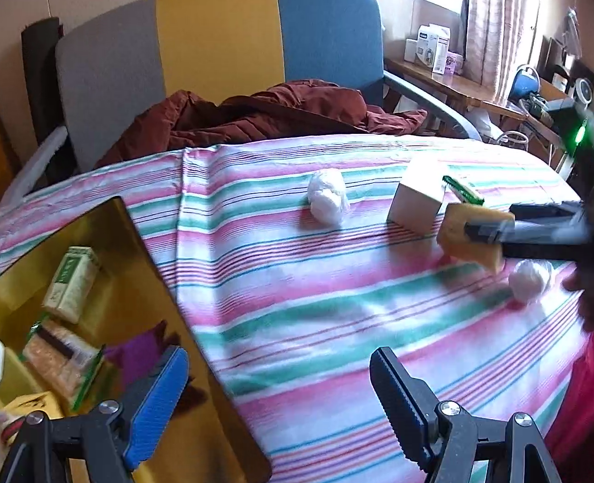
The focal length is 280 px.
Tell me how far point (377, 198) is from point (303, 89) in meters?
0.338

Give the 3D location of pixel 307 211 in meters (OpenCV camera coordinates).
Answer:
(0.011, -0.032, 0.310)

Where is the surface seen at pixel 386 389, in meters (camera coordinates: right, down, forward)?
(0.036, 0.056, 0.095)

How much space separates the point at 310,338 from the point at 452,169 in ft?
1.245

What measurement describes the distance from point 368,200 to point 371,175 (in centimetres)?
6.0

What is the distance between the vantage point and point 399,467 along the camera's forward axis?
13.7cm

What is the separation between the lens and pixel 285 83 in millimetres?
538

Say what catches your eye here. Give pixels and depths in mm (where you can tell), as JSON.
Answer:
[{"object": "striped tablecloth", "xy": [303, 309], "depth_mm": 223}, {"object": "white box", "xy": [415, 198], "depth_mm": 277}, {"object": "gold tin", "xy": [151, 272]}, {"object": "green box", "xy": [73, 284], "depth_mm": 199}, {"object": "snack packet", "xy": [59, 355], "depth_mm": 157}]

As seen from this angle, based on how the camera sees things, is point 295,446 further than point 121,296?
No

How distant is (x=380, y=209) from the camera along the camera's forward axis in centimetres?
32.5

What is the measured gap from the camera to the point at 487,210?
0.763 ft

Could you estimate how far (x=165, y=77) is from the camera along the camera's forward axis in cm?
70.9

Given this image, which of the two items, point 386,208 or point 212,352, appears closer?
point 212,352

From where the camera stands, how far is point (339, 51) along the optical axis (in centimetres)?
80.1

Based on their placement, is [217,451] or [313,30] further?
[313,30]

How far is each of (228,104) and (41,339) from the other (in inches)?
19.92

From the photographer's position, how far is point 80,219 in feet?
0.743

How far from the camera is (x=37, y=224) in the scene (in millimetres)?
301
